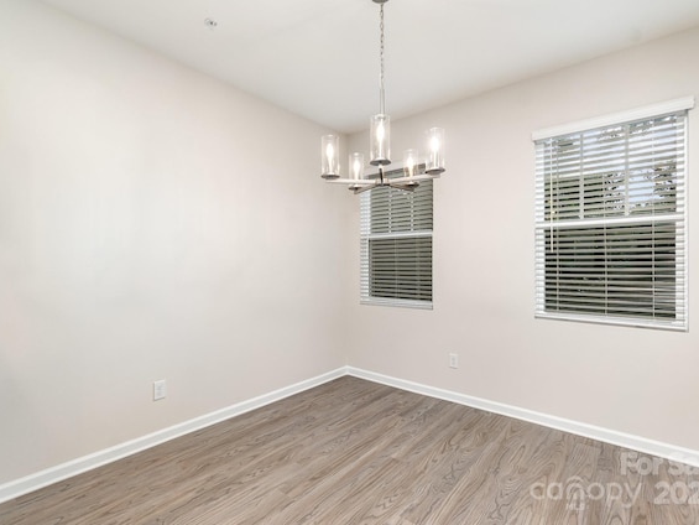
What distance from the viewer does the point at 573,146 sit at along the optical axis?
9.07 feet

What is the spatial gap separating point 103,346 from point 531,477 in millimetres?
2835

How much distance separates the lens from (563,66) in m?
2.75

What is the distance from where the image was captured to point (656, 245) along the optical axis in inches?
96.3

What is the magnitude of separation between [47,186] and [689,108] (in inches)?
158

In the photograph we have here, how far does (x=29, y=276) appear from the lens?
2.09 meters

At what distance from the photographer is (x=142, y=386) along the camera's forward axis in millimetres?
2564

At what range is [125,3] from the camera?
2135 millimetres

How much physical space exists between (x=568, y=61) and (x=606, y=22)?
42 cm

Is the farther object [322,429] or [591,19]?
[322,429]

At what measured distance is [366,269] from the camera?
13.5 ft

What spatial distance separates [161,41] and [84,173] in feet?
3.48

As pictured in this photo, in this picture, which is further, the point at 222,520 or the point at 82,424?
the point at 82,424

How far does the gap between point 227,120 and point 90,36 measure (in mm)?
1009

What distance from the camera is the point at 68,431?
2227 millimetres

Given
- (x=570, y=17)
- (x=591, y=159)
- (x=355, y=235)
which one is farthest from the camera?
(x=355, y=235)

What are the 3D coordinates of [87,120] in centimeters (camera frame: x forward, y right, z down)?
(230, -167, -90)

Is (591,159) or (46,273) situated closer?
(46,273)

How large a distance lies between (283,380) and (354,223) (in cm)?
188

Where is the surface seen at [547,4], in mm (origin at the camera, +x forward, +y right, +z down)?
(2105, 1166, -1518)

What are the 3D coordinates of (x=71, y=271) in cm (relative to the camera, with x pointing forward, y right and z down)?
(224, -172, 6)

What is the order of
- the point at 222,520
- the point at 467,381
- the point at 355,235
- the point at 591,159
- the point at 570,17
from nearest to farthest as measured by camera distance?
the point at 222,520 < the point at 570,17 < the point at 591,159 < the point at 467,381 < the point at 355,235

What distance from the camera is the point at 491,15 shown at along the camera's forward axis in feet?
7.25
